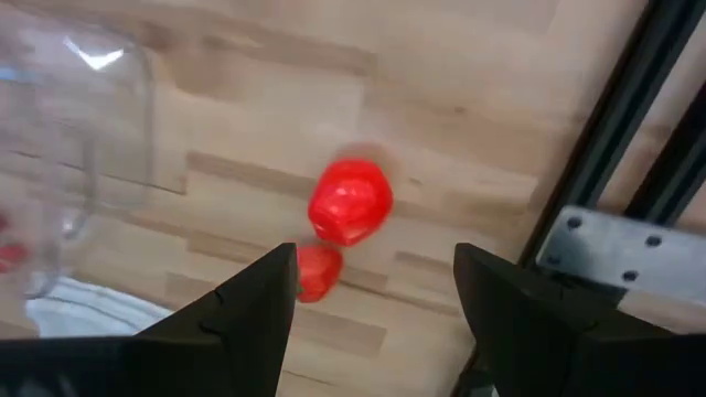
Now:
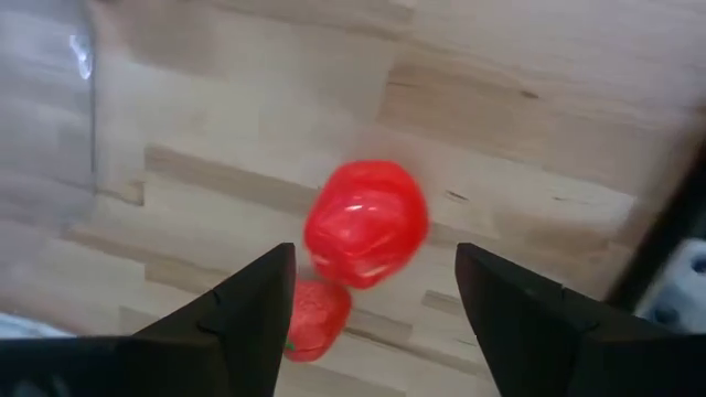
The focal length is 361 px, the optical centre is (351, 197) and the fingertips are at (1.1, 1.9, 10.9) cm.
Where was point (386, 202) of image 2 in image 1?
[363, 187]
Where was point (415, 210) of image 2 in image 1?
[382, 192]
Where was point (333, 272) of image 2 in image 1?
[328, 236]
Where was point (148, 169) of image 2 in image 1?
[189, 168]
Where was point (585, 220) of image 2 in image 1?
[505, 195]
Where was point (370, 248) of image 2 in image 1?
[352, 219]
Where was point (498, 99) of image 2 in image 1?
[440, 114]
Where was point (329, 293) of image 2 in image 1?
[326, 252]
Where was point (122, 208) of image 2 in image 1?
[170, 197]
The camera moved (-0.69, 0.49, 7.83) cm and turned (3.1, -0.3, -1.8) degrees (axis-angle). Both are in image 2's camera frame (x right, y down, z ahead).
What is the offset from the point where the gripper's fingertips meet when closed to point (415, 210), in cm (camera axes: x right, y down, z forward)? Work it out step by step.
Same point in image 1: (382, 192)
Lens distortion: small
Without the rotation = (382, 192) rotated by (-3.1, 0.3, 1.8) degrees = (384, 213)
Parallax in x = 384 - 415 = -31 px
Pixels from centre = 384 - 351 = 33 px
Depth = (focal length * move right - pixels from centre * move ahead) / parallax = (361 * (-0.69) - 33 * 7.83) / (-31) = (-249.09 - 258.39) / (-31) = -507.48 / (-31) = 16.4 cm
Right of the camera = (x - centre x) * depth / focal length = (415 - 351) * 16.4 / 361 = 2.9 cm
Down from the camera = (y - centre y) * depth / focal length = (210 - 197) * 16.4 / 361 = 0.6 cm
From the fingertips = (right, down, depth) - fingertips = (2.9, 0.6, 16.4) - (1.1, 1.9, 10.9) = (1.8, -1.3, 5.5) cm
Between the fingers? no
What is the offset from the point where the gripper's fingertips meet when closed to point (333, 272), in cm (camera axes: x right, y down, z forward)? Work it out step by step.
Same point in image 1: (328, 236)
Lens distortion: small
Without the rotation = (328, 236) rotated by (-3.1, 0.3, 1.8) degrees = (328, 255)
Parallax in y = 255 - 272 = -17 px
Pixels from centre = 255 - 197 = 58 px
Depth = (focal length * move down - pixels from centre * move ahead) / parallax = (361 * 0.49 - 58 * 7.83) / (-17) = (176.89 - 454.14) / (-17) = -277.25 / (-17) = 16.3 cm
Right of the camera = (x - centre x) * depth / focal length = (333 - 351) * 16.3 / 361 = -0.8 cm
Down from the camera = (y - centre y) * depth / focal length = (272 - 197) * 16.3 / 361 = 3.4 cm
From the fingertips = (right, down, depth) - fingertips = (-0.8, 3.4, 16.3) - (1.1, 1.9, 10.9) = (-1.9, 1.5, 5.4) cm
Between the fingers? no
